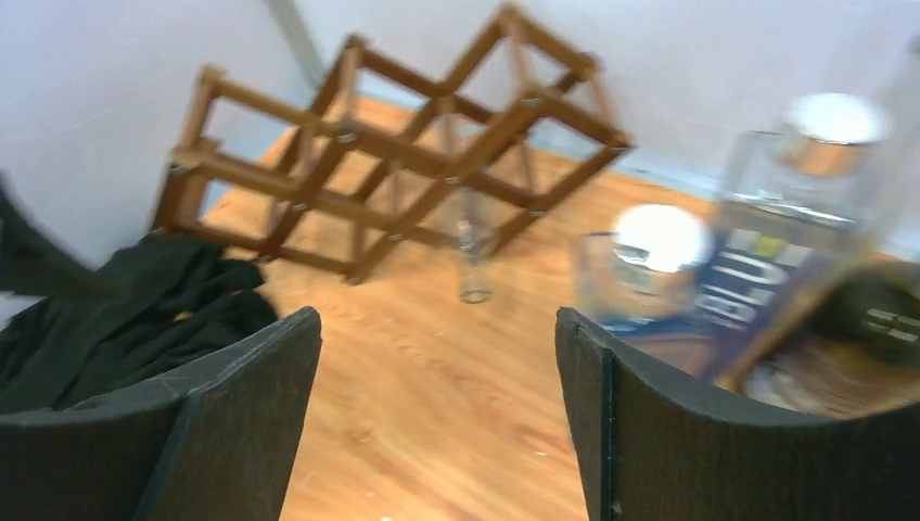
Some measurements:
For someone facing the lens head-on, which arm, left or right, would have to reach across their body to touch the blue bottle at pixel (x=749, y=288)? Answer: right
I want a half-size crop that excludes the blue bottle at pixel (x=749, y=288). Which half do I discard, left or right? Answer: right
